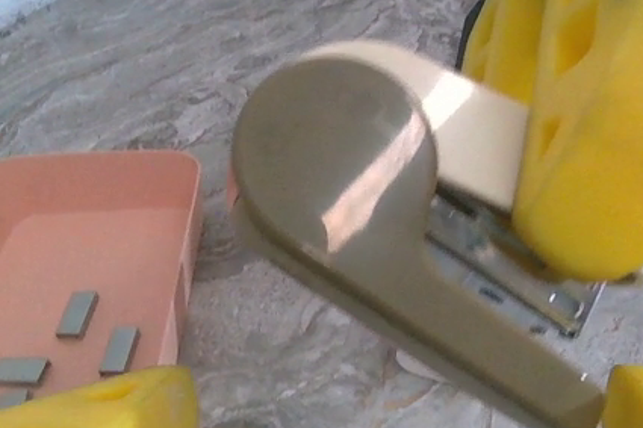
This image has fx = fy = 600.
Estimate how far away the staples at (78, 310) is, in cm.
32.5
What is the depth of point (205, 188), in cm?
39.6
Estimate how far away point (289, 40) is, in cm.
53.7
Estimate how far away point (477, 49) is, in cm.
12.6
